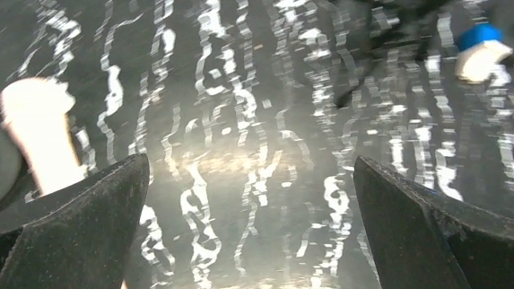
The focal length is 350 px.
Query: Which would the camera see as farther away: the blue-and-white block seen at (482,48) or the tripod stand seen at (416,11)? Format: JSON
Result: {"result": "blue-and-white block"}
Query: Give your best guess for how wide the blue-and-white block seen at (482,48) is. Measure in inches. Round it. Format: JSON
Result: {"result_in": 3}
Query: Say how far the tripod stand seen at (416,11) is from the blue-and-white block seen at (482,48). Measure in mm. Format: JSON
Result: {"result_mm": 183}
